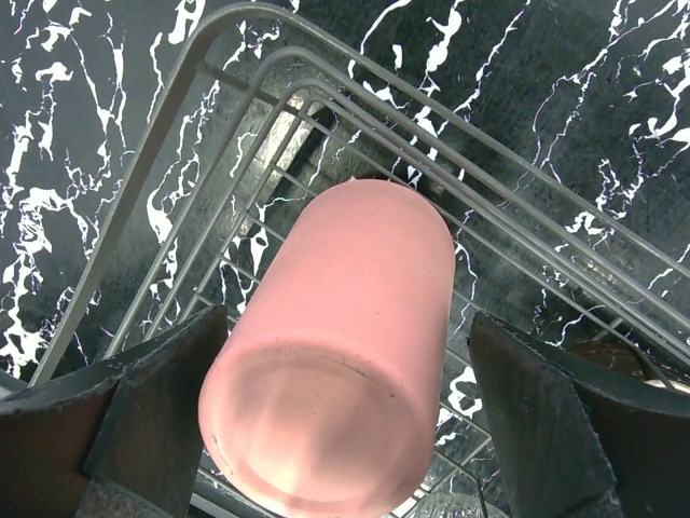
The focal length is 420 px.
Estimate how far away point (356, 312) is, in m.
0.103
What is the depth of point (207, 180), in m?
0.248
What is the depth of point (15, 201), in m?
0.270
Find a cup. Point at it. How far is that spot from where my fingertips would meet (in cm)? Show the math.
Where the fingertips would meet: at (344, 318), depth ≈ 14.9 cm
Cup: at (345, 356), depth ≈ 9.3 cm
Forward = object depth − fingertip depth = 9.3 − 14.9 = -5.6 cm
Right of the fingertips ≈ 0.1 cm
Down from the fingertips ≈ 0.1 cm
Distance = √(forward² + right² + down²) = √((-5.6)² + 0.1² + 0.1²) = 5.6 cm
